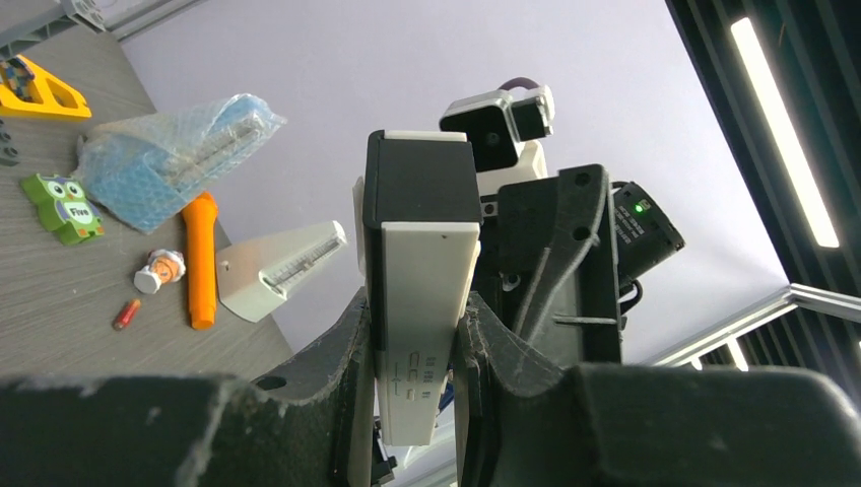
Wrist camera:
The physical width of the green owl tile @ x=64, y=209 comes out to 4.9 cm.
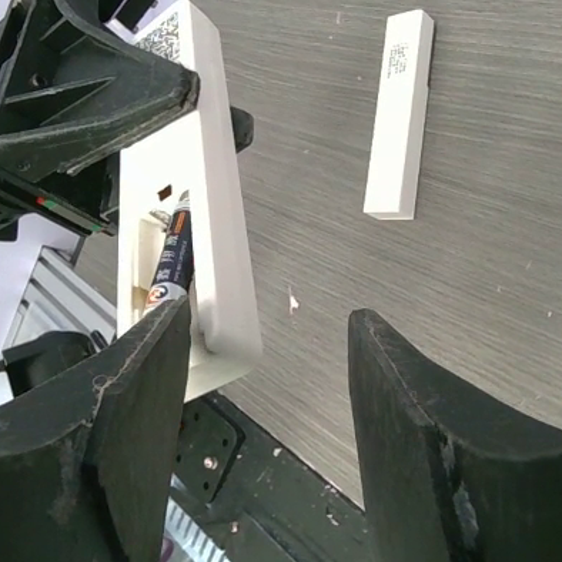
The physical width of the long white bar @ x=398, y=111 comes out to 3.6 cm.
